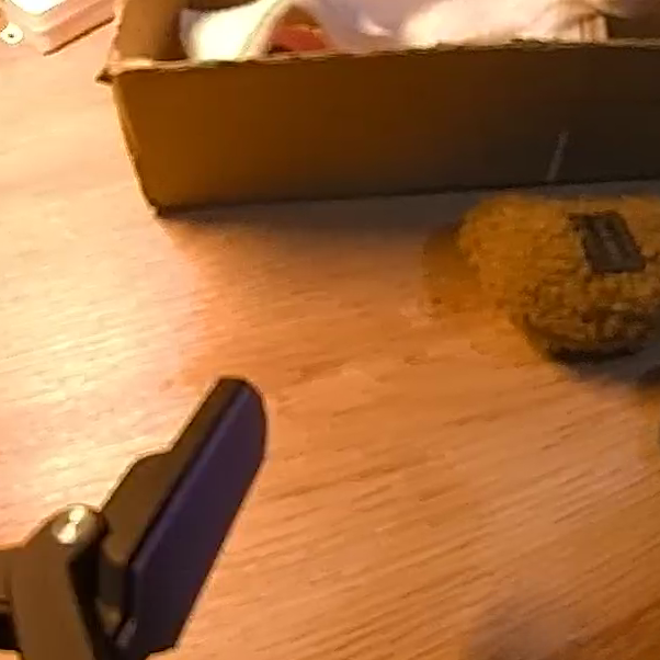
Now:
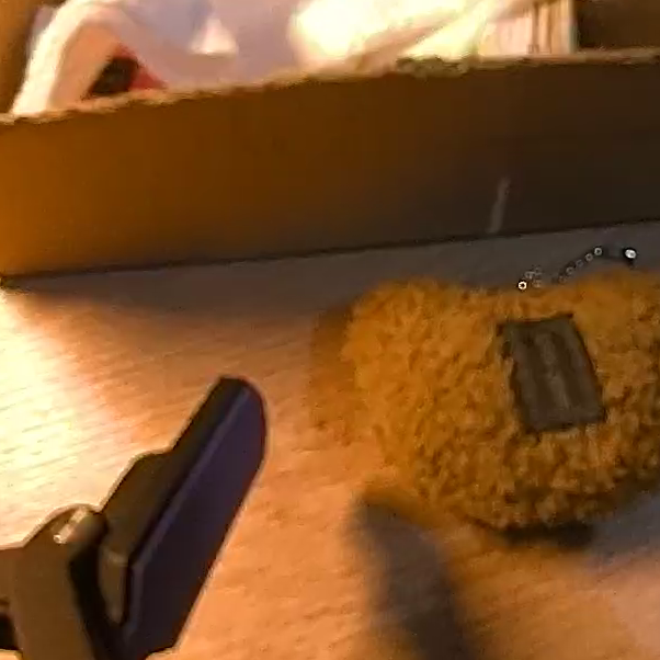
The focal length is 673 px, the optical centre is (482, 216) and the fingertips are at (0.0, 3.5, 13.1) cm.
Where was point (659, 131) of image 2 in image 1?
out of view
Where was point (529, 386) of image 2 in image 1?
[593, 248]
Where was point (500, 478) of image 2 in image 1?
[579, 302]
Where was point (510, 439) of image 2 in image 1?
[585, 276]
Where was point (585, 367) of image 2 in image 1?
[628, 239]
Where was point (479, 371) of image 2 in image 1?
[561, 237]
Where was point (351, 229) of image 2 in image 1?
[454, 169]
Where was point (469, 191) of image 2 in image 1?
[539, 141]
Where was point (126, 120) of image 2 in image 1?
[327, 69]
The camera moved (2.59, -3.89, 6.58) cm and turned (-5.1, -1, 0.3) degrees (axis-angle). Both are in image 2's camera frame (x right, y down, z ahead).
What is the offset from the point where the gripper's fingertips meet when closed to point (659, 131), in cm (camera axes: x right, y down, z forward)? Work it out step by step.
Same point in image 1: out of view, so can't triangulate
Estimated depth ≈ 14.5 cm
Right of the camera = (x - centre x) * depth / focal length = (659 - 482) * 14.5 / 673 = 3.8 cm
Down from the camera = (y - centre y) * depth / focal length = (131 - 216) * 14.5 / 673 = -1.8 cm
From the fingertips = (right, down, depth) - fingertips = (3.8, -1.8, 14.5) - (0.0, 3.5, 13.1) = (3.8, -5.3, 1.4) cm
If I closed now, would that point be between the fingertips? no
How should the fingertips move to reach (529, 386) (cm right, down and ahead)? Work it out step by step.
Same point in image 1: (593, 248)
Lens distortion: small
Corrected for the turn = (593, 248) rotated by (5.1, 1, -0.3) degrees = (605, 187)
Shift in y = 187 - 386 = -199 px
Pixels from centre = 187 - 216 = -29 px
Depth = (focal length * move down - pixels from centre * move ahead) / shift = (673 * (-3.89) - (-29) * 6.58) / (-199) = (-2617.97 - (-190.82)) / (-199) = -2427.15 / (-199) = 12.2 cm
Right of the camera = (x - centre x) * depth / focal length = (529 - 482) * 12.2 / 673 = 0.9 cm
Down from the camera = (y - centre y) * depth / focal length = (386 - 216) * 12.2 / 673 = 3.1 cm
From the fingertips = (right, down, depth) - fingertips = (0.9, 3.1, 12.2) - (0.0, 3.5, 13.1) = (0.9, -0.4, -0.9) cm
If I closed now, would that point be between the fingertips? yes
